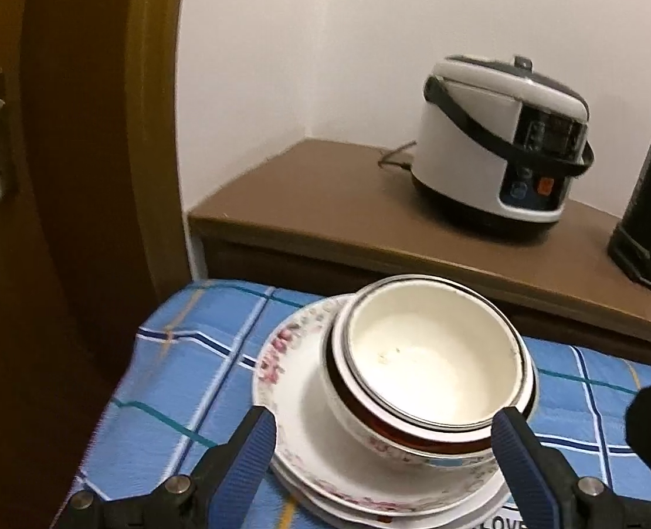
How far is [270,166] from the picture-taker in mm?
547

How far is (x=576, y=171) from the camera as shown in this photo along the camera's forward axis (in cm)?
33.8

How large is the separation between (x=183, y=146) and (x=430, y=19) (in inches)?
19.71

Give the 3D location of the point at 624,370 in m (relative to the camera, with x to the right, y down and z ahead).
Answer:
(0.320, 0.105, 0.277)

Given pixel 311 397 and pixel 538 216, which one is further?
pixel 538 216

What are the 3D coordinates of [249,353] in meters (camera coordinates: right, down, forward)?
(-0.064, 0.072, 0.287)

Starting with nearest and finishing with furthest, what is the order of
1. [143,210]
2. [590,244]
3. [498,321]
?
1. [498,321]
2. [143,210]
3. [590,244]

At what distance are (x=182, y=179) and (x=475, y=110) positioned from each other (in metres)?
0.318

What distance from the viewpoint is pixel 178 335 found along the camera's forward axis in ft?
0.987

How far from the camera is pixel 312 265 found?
1.285ft

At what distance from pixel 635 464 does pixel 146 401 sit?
41.1 cm

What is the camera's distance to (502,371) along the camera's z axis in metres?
0.188

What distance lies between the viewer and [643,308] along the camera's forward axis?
12.07 inches

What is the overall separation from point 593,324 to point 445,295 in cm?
23.9

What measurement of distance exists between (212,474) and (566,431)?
0.926ft

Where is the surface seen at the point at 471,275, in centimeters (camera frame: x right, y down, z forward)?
(14.5, 0.9, 33.8)

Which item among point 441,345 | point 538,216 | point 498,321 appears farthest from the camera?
point 538,216

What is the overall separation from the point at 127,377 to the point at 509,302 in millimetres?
389

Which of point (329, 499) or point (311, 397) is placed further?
point (311, 397)

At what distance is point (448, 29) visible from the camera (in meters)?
0.538

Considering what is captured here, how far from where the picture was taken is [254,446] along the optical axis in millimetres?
95

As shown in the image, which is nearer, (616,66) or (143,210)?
(143,210)

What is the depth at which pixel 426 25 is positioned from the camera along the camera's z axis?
1.792 feet
